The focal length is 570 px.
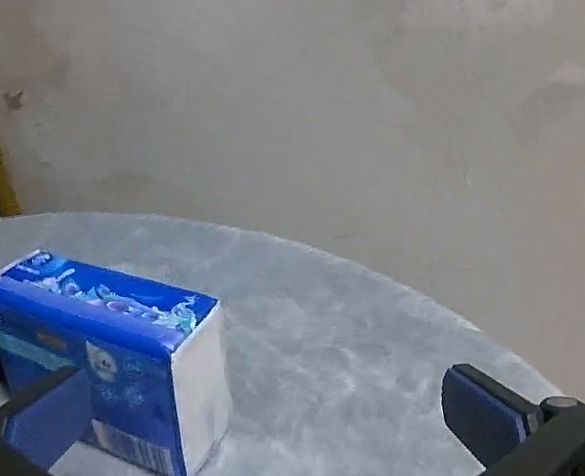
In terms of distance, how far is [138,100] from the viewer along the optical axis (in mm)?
817

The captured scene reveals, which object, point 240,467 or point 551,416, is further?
point 240,467

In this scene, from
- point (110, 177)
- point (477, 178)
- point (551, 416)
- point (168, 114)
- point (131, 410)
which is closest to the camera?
point (551, 416)

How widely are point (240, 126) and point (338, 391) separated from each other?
56.8 cm

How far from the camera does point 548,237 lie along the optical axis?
2.055ft

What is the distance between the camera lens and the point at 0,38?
90.1 centimetres

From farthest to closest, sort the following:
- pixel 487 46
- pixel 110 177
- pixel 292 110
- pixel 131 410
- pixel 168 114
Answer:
pixel 110 177 > pixel 168 114 > pixel 292 110 > pixel 487 46 > pixel 131 410

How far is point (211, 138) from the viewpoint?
786mm

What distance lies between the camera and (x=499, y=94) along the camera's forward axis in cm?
59.5

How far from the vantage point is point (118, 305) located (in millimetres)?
188

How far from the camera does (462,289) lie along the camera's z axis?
702 millimetres

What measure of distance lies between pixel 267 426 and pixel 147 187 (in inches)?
27.81

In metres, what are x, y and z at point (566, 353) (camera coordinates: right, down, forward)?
(0.356, 0.148, 0.664)

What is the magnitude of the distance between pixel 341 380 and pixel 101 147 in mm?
752

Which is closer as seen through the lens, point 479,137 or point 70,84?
point 479,137

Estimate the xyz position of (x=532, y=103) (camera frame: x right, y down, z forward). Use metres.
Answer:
(0.269, -0.150, 0.581)

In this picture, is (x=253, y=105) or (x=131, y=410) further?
(x=253, y=105)

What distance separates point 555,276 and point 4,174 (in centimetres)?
99.8

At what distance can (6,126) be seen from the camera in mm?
982

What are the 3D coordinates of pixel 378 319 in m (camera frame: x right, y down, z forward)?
(0.045, 0.042, 0.290)

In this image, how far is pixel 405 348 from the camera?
0.268 meters

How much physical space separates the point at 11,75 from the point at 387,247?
2.408ft

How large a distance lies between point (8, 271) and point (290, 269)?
0.558 ft
